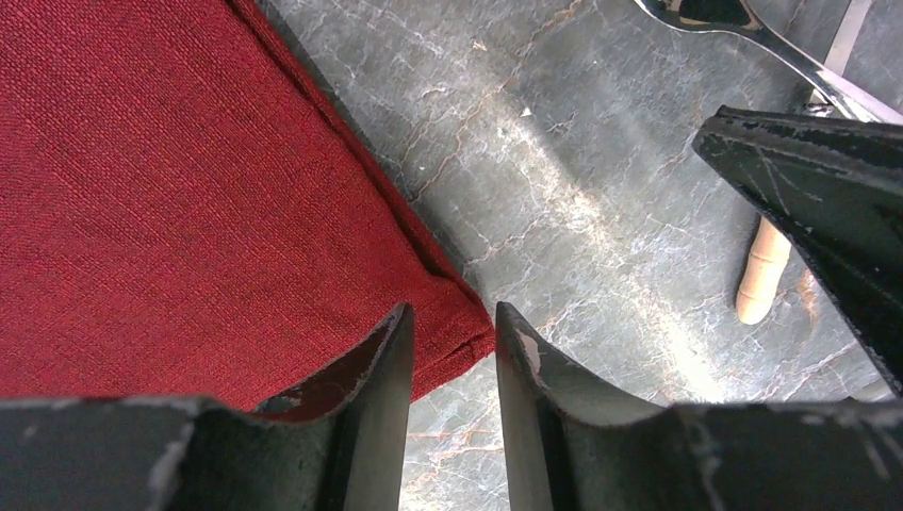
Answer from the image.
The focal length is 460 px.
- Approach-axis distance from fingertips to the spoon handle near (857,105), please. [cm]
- 4 cm.
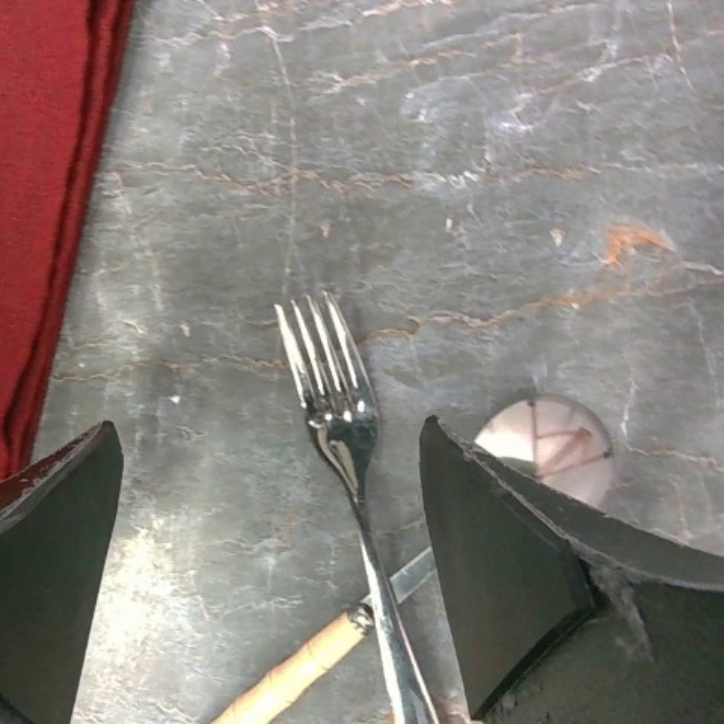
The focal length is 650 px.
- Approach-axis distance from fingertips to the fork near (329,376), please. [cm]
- 5 cm.
